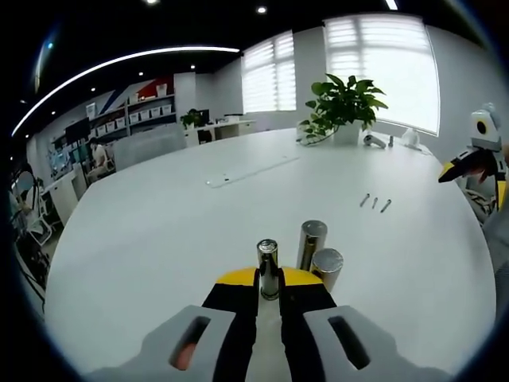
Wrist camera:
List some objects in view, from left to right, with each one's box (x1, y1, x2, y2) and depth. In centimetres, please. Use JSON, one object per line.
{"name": "white storage bin", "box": [129, 112, 139, 124], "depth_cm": 314.1}
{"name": "white storage bin", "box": [140, 110, 150, 121], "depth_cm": 334.9}
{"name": "white storage bin", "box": [150, 107, 161, 118], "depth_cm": 352.6}
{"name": "white storage bin", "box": [156, 84, 168, 97], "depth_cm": 340.4}
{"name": "green potted plant", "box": [180, 109, 201, 130], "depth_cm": 274.1}
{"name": "white desk", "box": [185, 120, 256, 147], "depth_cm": 334.8}
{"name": "green potted plant", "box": [298, 73, 388, 145], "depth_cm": 64.0}

